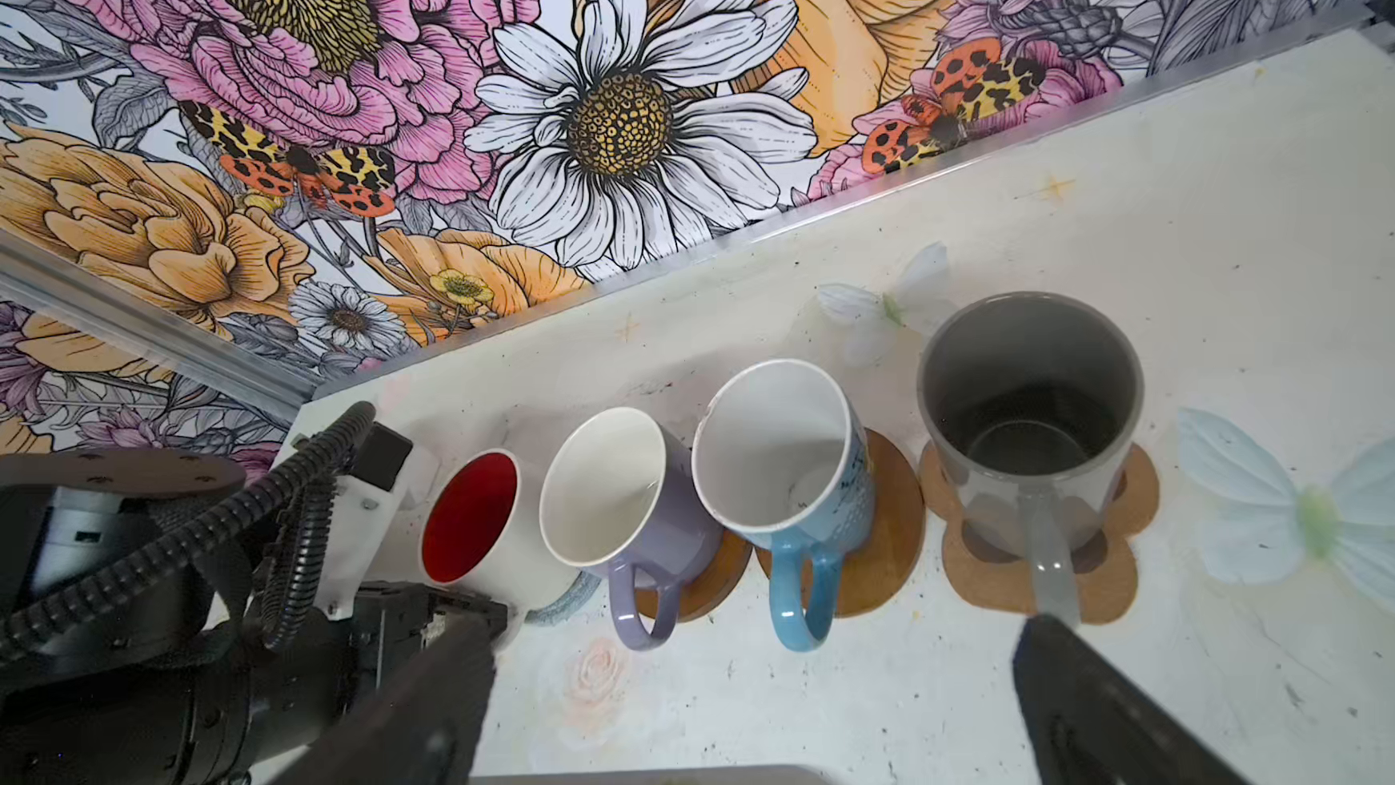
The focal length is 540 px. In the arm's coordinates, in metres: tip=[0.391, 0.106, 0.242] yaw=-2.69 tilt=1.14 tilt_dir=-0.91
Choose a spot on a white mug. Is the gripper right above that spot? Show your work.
White mug: at (493, 492)
Going straight down, the gripper lands at: (943, 715)
Offset right in the image ≈ -0.274 m
Offset up in the image ≈ 0.130 m
Image right, in the arm's axes = (cos(yaw), sin(yaw)) = (cos(-2.69), sin(-2.69)) = (-0.900, -0.436)
Image up, in the arm's axes = (-sin(yaw), cos(yaw)) = (0.436, -0.900)
Move = offset right × image right + offset up × image up = -0.274 × (-0.900, -0.436) + 0.130 × (0.436, -0.900) = (0.303, 0.002) m
Goal = tip + move = (0.391, 0.106) + (0.303, 0.002) = (0.694, 0.108) m
Distance to move = √(0.303² + 0.002²) = 0.303 m
Lined up (within 0.02 m)? 0.303 ≥ 0.02, so no
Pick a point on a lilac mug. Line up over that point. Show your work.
Lilac mug: at (621, 452)
Going straight down, the gripper lands at: (943, 715)
Offset right in the image ≈ -0.164 m
Offset up in the image ≈ 0.135 m
Image right, in the arm's axes = (cos(yaw), sin(yaw)) = (cos(-2.69), sin(-2.69)) = (-0.900, -0.436)
Image up, in the arm's axes = (-sin(yaw), cos(yaw)) = (0.436, -0.900)
Move = offset right × image right + offset up × image up = -0.164 × (-0.900, -0.436) + 0.135 × (0.436, -0.900) = (0.206, -0.050) m
Goal = tip + move = (0.391, 0.106) + (0.206, -0.050) = (0.597, 0.056) m
Distance to move = √(0.206² + (-0.050)²) = 0.212 m
Lined up before the move (within 0.02 m)? 0.212 ≥ 0.02, so no
